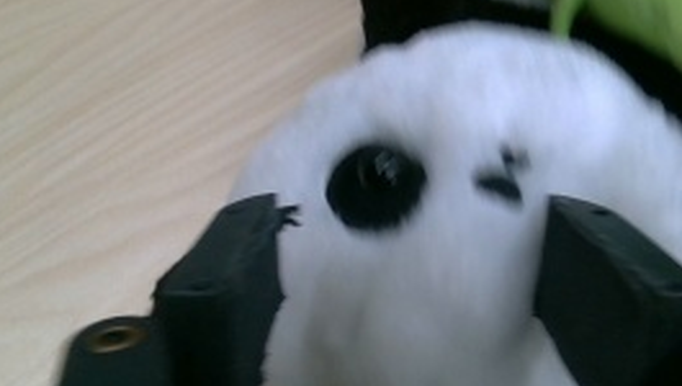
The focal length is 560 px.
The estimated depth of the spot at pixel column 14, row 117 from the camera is 25 centimeters.
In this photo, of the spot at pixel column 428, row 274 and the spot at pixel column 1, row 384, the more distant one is the spot at pixel column 1, row 384.
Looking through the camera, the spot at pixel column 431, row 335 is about 12 centimeters away.
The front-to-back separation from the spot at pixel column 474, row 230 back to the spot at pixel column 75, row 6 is 20 centimeters.
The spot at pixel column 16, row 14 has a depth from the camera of 29 centimeters.
